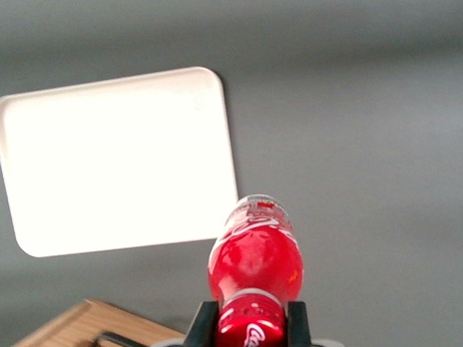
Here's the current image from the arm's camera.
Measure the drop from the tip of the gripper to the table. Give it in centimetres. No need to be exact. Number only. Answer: 45
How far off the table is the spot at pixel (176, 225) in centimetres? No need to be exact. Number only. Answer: 0
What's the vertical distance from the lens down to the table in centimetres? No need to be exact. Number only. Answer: 60
